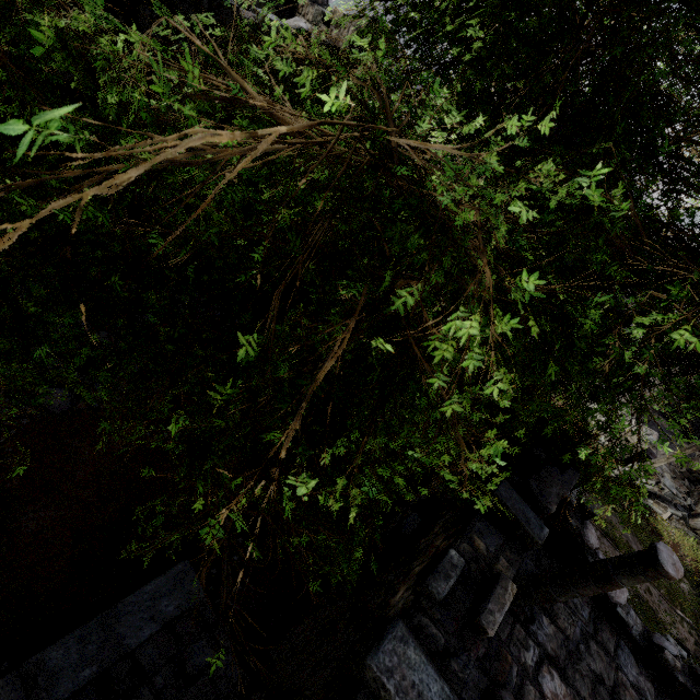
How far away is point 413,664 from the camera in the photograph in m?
2.86

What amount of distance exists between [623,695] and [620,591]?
231cm

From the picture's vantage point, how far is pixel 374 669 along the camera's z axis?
8.96 feet

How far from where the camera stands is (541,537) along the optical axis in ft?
14.3

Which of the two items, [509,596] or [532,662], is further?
[532,662]

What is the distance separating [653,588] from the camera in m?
13.8

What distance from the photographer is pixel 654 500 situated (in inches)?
694

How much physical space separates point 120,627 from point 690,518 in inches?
953

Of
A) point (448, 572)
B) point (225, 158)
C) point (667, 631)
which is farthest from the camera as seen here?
point (667, 631)

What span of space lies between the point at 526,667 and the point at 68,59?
41.2 feet

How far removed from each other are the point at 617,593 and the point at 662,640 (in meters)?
1.35

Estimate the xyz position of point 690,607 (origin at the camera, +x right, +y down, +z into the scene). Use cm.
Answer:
(1364, 1031, 1402)

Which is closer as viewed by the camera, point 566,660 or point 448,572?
point 448,572

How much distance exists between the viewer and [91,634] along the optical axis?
5512mm

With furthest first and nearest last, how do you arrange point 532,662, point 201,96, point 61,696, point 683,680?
point 683,680
point 532,662
point 61,696
point 201,96

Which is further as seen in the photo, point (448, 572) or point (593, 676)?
point (593, 676)

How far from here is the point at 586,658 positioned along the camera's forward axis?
28.7 feet

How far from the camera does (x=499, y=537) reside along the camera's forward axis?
14.3ft

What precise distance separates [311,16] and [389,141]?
13514 millimetres

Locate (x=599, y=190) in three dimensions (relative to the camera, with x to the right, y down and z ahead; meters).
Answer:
(0.82, -0.52, 1.15)

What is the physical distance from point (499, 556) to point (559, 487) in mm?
1631

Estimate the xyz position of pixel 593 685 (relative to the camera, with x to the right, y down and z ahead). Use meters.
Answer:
(5.83, 8.04, 8.39)

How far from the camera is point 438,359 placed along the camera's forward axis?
1.38 metres
